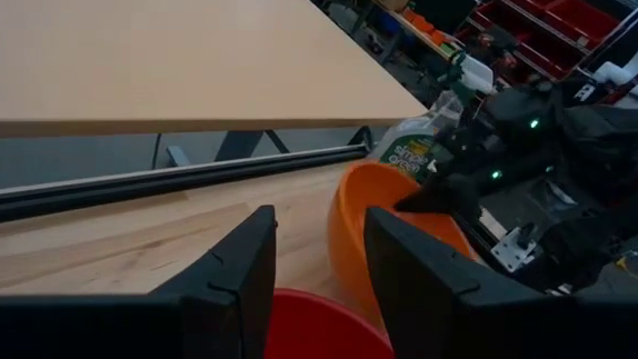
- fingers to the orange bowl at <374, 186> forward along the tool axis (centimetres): 35.6
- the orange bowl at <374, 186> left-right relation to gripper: right
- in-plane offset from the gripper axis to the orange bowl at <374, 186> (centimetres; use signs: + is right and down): [9.8, 14.3]
